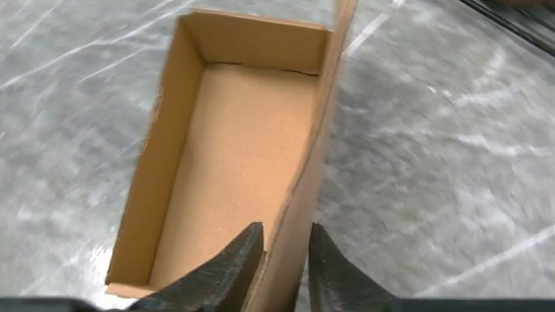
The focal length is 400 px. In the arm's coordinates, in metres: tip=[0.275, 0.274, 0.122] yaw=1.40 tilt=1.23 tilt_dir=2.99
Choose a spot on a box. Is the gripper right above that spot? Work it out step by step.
Box: pixel (231, 159)
Spot straight below the gripper: (303, 272)
Offset right in the image ≈ -0.050 m
Offset up in the image ≈ 0.078 m
Image right, in the arm's axes = (cos(yaw), sin(yaw)) = (cos(1.40), sin(1.40)) = (0.170, 0.985)
Image up, in the arm's axes = (-sin(yaw), cos(yaw)) = (-0.985, 0.170)
Move = offset right × image right + offset up × image up = -0.050 × (0.170, 0.985) + 0.078 × (-0.985, 0.170) = (-0.085, -0.036) m
Target = tip + move = (0.275, 0.274) + (-0.085, -0.036) = (0.190, 0.238) m
Length of the move = √((-0.085)² + (-0.036)²) = 0.092 m
Lined up (within 0.02 m)? 0.092 ≥ 0.02, so no
